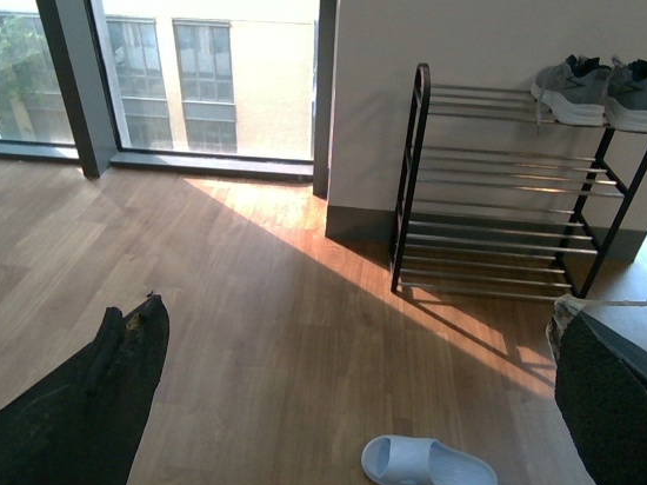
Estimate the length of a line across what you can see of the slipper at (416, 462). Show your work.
Actual span ≈ 20.2 cm
Edges: (361, 462), (482, 462)
Span in the image = 482 − 361 = 121 px
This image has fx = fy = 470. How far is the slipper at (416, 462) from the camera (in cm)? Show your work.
Distance = focal length × actual span / span in the image = 470 × 20.2 / 121 = 78.5 cm
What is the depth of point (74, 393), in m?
0.07
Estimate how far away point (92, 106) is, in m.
1.57
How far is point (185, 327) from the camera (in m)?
1.07
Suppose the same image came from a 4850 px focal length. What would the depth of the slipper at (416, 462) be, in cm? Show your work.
Distance = focal length × actual span / span in the image = 4850 × 20.2 / 121 = 809.7 cm
